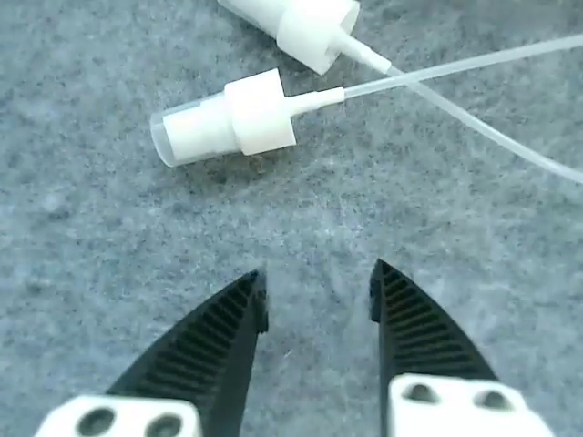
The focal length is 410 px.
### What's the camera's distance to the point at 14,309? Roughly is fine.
Maybe 13 cm.

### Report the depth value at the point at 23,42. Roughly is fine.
Looks like 14 cm.

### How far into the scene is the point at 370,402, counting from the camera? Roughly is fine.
It's roughly 13 cm from the lens.

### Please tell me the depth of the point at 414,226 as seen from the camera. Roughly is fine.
13 cm, roughly.

